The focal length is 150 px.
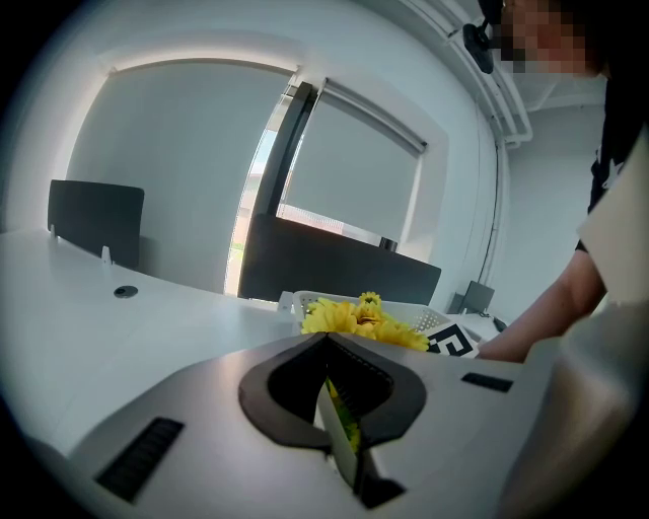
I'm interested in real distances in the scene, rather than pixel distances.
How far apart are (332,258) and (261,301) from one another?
250mm

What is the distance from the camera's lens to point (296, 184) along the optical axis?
1.986 feet

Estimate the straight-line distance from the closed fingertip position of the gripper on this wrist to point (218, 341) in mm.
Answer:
269

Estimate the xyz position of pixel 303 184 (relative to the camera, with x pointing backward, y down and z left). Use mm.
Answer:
(-615, -322, 91)

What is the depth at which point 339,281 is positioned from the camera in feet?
1.534

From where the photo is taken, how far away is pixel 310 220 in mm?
725

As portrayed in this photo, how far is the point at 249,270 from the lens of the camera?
14.96 inches

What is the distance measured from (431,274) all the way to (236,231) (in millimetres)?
870

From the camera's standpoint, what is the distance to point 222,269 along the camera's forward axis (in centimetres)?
53.1

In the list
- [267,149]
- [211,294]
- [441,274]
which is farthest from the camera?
[441,274]

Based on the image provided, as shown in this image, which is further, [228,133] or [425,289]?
[425,289]

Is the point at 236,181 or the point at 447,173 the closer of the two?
the point at 236,181

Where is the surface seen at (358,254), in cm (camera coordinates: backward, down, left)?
(-46.5, -1.5, -10.3)

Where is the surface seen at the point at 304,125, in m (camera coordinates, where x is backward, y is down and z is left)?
(-0.574, -0.627, 0.094)

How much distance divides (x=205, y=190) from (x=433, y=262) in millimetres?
1073

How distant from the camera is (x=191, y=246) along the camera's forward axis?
47.2cm

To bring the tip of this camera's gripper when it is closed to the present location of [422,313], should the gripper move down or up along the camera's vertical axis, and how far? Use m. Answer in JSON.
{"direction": "down", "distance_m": 0.086}

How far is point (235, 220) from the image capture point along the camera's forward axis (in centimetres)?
51.1

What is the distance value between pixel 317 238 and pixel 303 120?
0.626m

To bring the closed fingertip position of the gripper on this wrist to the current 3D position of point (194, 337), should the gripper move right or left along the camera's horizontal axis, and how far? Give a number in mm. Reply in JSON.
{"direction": "left", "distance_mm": 256}

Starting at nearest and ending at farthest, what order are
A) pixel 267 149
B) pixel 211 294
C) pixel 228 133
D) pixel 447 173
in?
pixel 211 294 < pixel 228 133 < pixel 267 149 < pixel 447 173

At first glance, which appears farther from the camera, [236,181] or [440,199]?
[440,199]

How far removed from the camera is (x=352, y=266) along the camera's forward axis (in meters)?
0.468

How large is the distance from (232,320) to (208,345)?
3.67 inches

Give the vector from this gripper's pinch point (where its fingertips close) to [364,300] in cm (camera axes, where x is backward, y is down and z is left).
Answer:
(-10.5, 0.6, -5.0)

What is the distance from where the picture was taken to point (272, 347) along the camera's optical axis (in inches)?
3.12

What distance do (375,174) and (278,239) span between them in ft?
2.073
